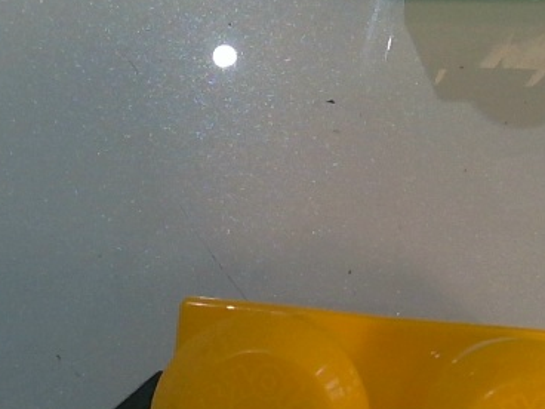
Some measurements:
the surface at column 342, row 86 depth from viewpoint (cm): 14.0
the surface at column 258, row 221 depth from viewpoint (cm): 13.3
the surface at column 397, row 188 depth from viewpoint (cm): 13.2
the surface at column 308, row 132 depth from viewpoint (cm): 13.8
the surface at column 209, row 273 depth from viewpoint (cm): 13.1
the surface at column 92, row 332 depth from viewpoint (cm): 13.0
